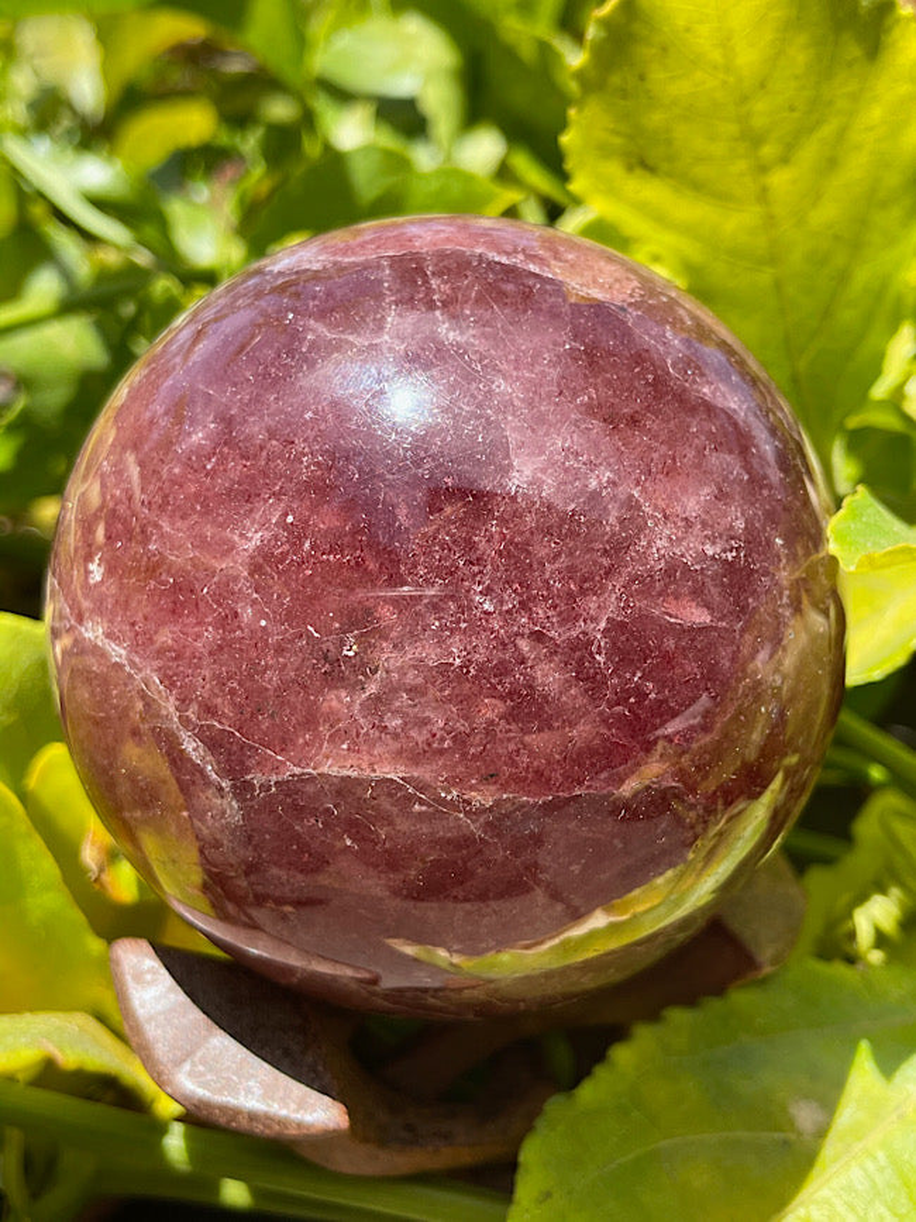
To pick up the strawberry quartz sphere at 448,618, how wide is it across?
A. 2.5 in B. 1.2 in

A

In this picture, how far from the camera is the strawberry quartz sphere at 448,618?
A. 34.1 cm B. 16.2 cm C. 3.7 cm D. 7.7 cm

B

